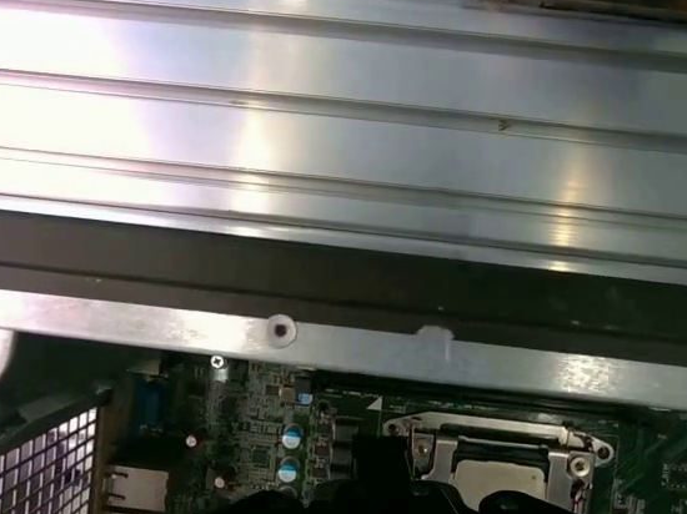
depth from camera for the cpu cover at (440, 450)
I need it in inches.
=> about 8.4 in
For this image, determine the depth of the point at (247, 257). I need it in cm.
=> about 7.3 cm
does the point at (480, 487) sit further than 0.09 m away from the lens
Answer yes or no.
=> yes
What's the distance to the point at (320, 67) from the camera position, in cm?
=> about 25.0 cm
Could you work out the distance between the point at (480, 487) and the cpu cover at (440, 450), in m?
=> about 0.023 m
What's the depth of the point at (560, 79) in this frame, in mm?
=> about 248 mm
